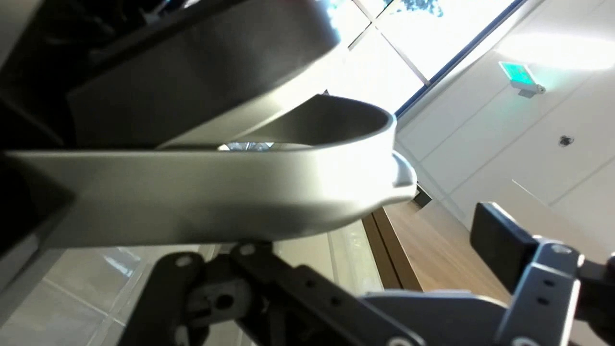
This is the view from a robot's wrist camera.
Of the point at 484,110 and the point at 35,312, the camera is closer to the point at 35,312.
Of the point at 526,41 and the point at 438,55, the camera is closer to the point at 526,41.
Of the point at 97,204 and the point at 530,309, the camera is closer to the point at 530,309.
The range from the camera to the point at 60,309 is 45 centimetres.
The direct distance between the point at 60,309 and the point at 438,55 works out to 391 centimetres.
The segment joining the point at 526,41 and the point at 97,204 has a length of 335 centimetres.
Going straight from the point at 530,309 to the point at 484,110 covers 299 centimetres.
